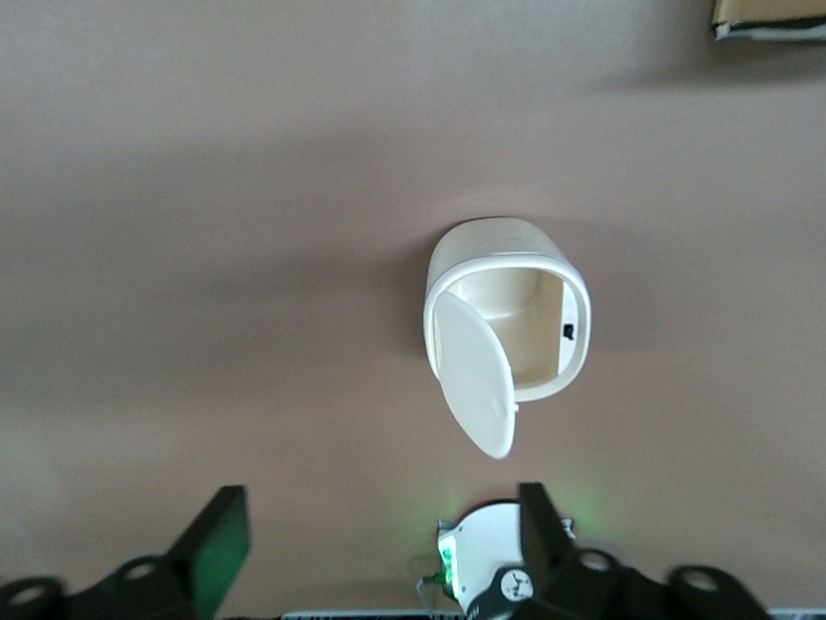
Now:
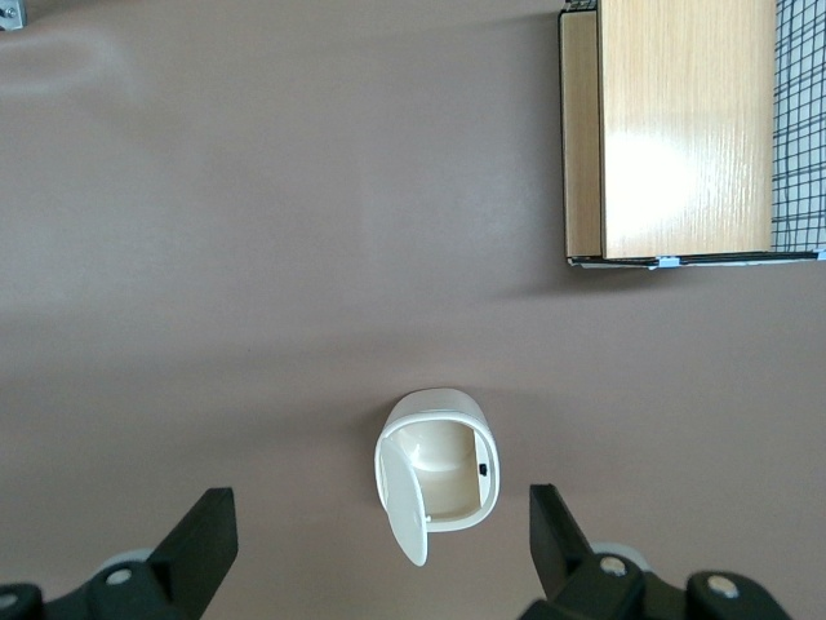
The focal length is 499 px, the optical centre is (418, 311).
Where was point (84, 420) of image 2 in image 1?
[31, 253]
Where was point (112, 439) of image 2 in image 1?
[74, 277]
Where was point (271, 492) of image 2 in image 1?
[283, 340]
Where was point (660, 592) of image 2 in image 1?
on the gripper
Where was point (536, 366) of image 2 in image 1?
[632, 191]
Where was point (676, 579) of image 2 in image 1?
[741, 434]
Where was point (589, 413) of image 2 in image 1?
[688, 255]
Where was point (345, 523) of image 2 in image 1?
[373, 375]
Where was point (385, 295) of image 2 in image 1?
[432, 80]
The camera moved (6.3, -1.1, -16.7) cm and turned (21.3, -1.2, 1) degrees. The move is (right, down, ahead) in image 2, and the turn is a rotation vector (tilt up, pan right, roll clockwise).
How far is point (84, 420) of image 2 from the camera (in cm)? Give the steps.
Match in image 1: (31, 253)
Lens distortion: small
With the camera's turn undone = (31, 253) rotated by (-21.3, 1.2, -1) degrees = (37, 448)
Disparity in x = 37 − 84 = -47 px
Pixels from centre = 37 − 418 = -381 px
Depth = (focal length × move right − pixels from centre × move ahead) ÷ disparity = (499 × 6.3 − (-381) × (-16.7)) ÷ (-47) = (3143.7 − 6362.7) ÷ (-47) = -3219 ÷ (-47) = 68.5 cm
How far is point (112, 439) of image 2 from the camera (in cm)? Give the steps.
Match in image 1: (74, 277)
Lens distortion: small
With the camera's turn undone = (74, 277) rotated by (-21.3, 1.2, -1) degrees = (75, 473)
Disparity in x = 75 − 112 = -37 px
Pixels from centre = 75 − 418 = -343 px
Depth = (focal length × move right − pixels from centre × move ahead) ÷ disparity = (499 × 6.3 − (-343) × (-16.7)) ÷ (-37) = (3143.7 − 5728.1) ÷ (-37) = -2584.4 ÷ (-37) = 69.8 cm
